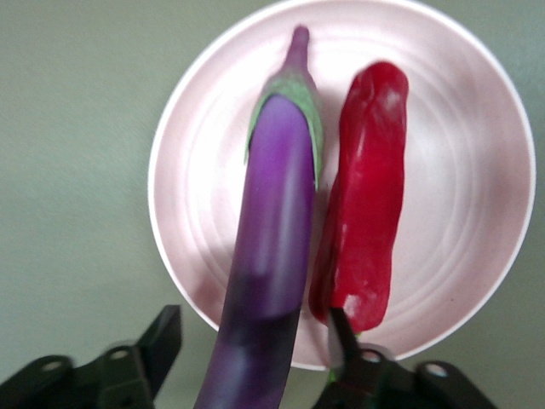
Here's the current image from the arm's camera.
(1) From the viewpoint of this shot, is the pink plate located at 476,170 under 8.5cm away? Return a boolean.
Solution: false
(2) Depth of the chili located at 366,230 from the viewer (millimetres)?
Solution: 162mm
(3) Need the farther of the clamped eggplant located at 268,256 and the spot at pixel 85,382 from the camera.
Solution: the clamped eggplant located at 268,256
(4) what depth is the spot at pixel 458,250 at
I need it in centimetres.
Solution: 19.3cm
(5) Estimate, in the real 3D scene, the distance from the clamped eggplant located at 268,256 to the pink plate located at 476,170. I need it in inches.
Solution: 5.0in
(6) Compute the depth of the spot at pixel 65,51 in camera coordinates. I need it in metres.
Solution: 0.185m
